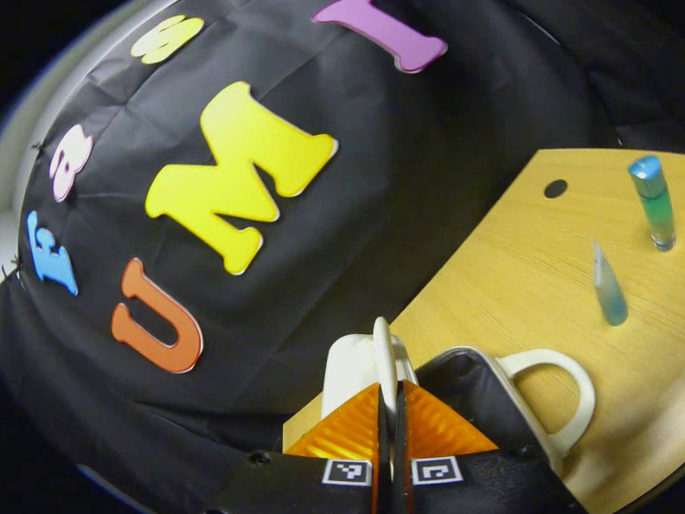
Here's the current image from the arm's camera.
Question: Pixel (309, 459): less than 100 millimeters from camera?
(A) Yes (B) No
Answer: (A)

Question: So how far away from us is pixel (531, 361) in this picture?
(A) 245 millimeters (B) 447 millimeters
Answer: (A)

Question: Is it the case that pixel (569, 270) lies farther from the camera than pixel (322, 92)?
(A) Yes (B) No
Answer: (B)

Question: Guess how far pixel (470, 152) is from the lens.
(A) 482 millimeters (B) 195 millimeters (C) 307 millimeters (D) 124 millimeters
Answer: (A)

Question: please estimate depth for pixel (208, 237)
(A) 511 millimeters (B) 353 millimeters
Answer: (A)

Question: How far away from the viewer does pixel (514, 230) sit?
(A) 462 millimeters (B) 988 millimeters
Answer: (A)

